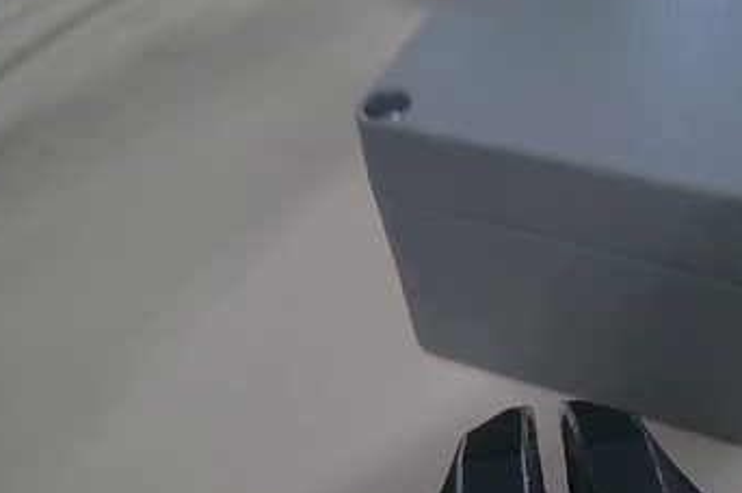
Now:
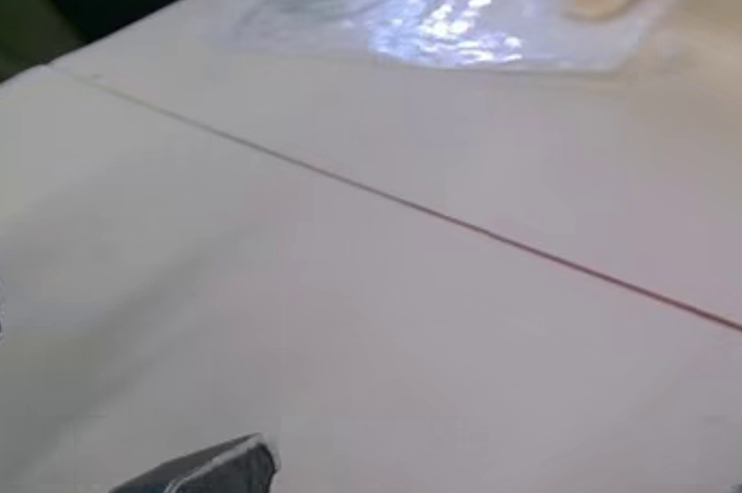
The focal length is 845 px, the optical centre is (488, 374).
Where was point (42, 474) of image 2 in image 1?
[359, 48]
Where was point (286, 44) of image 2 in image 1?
out of view
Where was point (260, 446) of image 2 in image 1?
on the gripper
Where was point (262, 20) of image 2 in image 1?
out of view
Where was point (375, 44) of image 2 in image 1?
out of view
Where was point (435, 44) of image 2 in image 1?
out of view
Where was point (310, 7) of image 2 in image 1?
out of view
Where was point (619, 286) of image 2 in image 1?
out of view
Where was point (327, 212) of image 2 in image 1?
out of view
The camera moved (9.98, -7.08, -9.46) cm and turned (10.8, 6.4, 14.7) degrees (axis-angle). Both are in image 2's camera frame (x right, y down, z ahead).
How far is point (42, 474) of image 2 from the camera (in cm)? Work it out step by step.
In image 1: (359, 48)
Lens distortion: small
Corrected for the turn = (359, 48) rotated by (-10.8, -6.4, -14.7) degrees = (212, 266)
Shift in y = 266 - 474 = -208 px
Pixels from centre = 266 - 374 = -108 px
Depth = (focal length * move down - pixels from centre * move ahead) / shift = (845 * (-7.08) - (-108) * (-9.46)) / (-208) = (-5982.6 - 1021.68) / (-208) = -7004.28 / (-208) = 33.7 cm
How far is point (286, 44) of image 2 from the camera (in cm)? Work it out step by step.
In image 1: out of view, so can't triangulate
Estimated depth: about 61.3 cm
